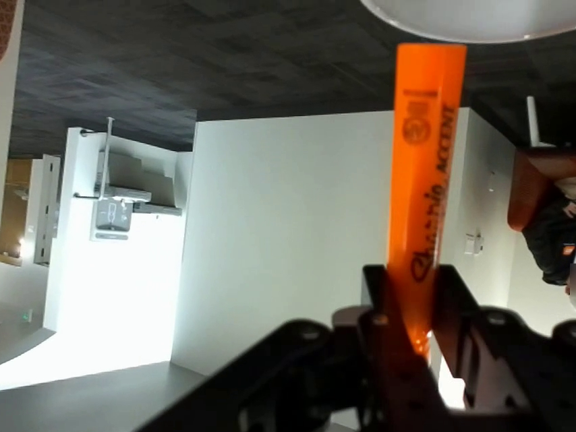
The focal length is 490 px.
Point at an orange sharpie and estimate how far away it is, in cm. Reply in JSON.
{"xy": [429, 83], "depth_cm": 12.7}
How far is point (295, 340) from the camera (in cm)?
11.6
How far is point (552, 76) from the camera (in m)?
2.749
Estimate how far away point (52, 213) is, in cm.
609.7
